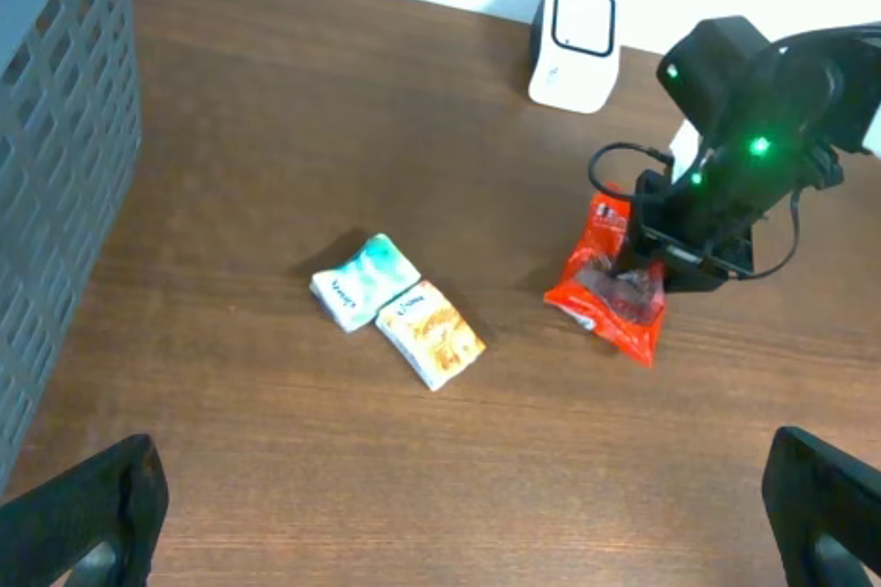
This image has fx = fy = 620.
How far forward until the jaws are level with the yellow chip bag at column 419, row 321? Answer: 339 mm
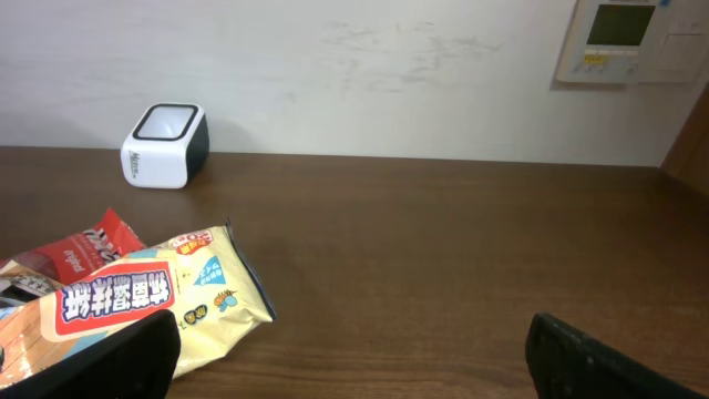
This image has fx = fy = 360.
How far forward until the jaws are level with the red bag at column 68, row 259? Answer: 188 mm
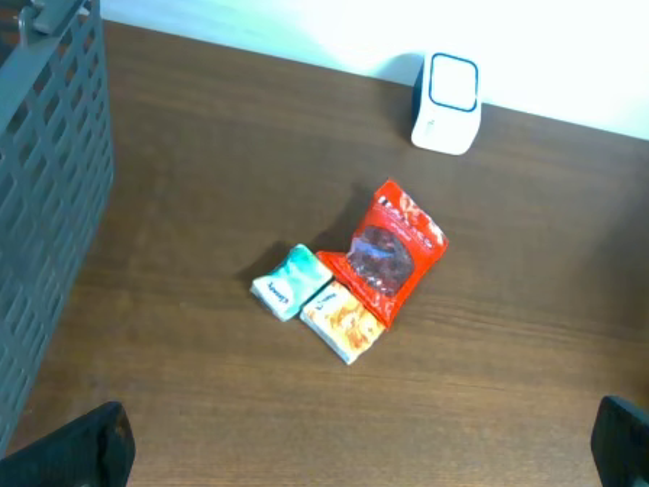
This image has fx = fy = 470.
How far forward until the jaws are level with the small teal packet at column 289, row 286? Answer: 354 mm
